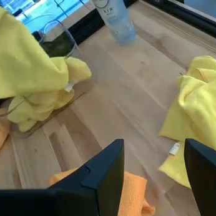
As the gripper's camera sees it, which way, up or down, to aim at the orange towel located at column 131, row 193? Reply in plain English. Down, in its own frame.
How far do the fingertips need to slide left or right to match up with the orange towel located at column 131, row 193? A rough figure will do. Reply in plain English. 2 cm left, approximately.
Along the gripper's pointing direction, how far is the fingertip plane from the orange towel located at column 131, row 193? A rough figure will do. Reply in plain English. 12 cm ahead.
